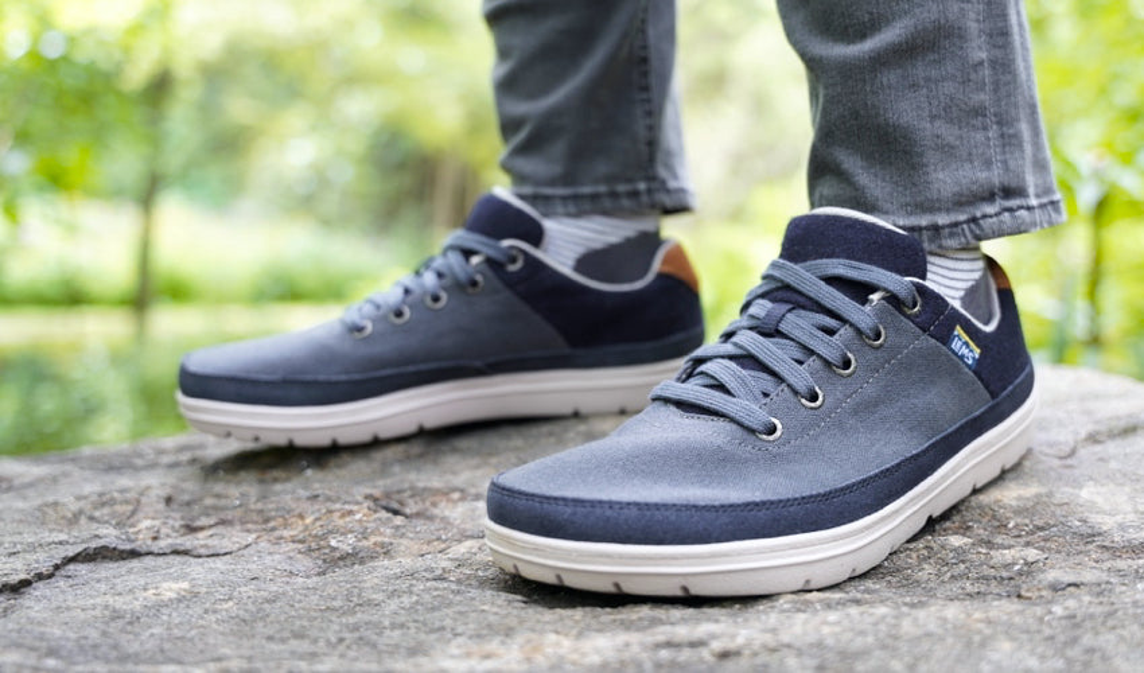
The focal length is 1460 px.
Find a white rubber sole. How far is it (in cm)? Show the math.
Position in the image: (763, 553)
Edges: (501, 565), (1026, 448)
Span in the image = √((1026 - 501)² + (565 - 448)²) = 538 px
Real span ≈ 21.6 cm
Depth = focal length · real span / span in the image = 1460 · 21.6 / 538 = 58.6 cm
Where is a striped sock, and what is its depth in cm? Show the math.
Position in the image: (962, 281)
Edges: (934, 251), (993, 314)
Span in the image = √((993 - 934)² + (314 - 251)²) = 86 px
Real span ≈ 4.1 cm
Depth = focal length · real span / span in the image = 1460 · 4.1 / 86 = 69.6 cm
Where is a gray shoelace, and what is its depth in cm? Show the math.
Position in the image: (781, 341)
Edges: (673, 403), (888, 271)
Span in the image = √((888 - 673)² + (403 - 271)²) = 252 px
Real span ≈ 11.2 cm
Depth = focal length · real span / span in the image = 1460 · 11.2 / 252 = 64.9 cm
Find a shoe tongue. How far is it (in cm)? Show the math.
Position in the image: (853, 241)
Edges: (786, 229), (925, 255)
Span in the image = √((925 - 786)² + (255 - 229)²) = 141 px
Real span ≈ 6.3 cm
Depth = focal length · real span / span in the image = 1460 · 6.3 / 141 = 65.2 cm
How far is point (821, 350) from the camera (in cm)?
64.3
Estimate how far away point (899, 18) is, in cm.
65.0
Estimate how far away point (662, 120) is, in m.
0.882
